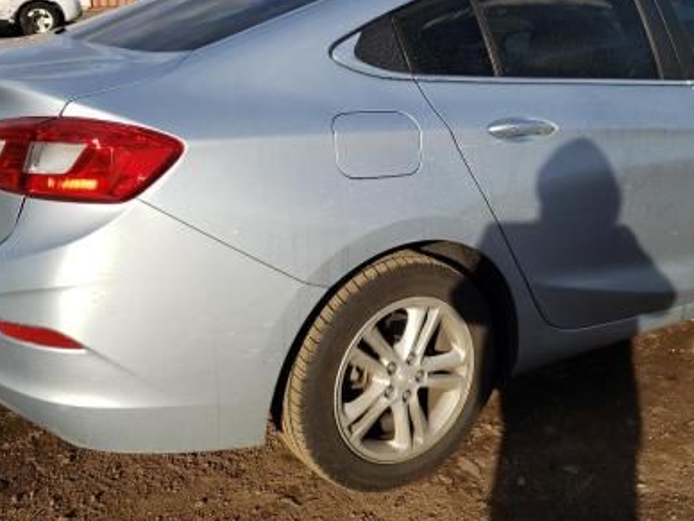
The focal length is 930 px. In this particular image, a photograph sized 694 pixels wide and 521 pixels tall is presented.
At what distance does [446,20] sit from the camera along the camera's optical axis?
9.05ft

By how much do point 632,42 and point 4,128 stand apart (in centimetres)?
202

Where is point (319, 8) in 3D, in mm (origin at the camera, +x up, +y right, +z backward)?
(728, -80, -2655)

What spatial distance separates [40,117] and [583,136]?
1576mm

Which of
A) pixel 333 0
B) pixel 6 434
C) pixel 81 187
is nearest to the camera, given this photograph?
pixel 81 187

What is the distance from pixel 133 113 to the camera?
2280 mm

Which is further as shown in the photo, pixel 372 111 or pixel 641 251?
pixel 641 251

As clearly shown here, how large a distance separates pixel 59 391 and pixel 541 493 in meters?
1.41

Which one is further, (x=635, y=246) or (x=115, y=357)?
(x=635, y=246)

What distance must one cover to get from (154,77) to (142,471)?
1.31 meters

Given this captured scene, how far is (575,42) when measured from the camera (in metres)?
2.99

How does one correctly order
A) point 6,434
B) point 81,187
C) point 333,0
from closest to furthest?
point 81,187 → point 333,0 → point 6,434

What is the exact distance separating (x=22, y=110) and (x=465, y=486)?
1.66m

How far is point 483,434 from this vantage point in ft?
10.4

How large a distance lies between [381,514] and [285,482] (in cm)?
36

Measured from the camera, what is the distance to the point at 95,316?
7.48 feet

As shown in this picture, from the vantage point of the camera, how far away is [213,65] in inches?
97.1

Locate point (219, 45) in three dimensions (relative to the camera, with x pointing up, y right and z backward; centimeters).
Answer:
(59, -35, -255)

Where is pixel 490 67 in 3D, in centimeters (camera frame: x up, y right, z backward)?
(59, 44, -278)

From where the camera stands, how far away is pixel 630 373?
3.57 meters

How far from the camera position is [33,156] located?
2315 mm

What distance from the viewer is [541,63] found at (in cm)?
289
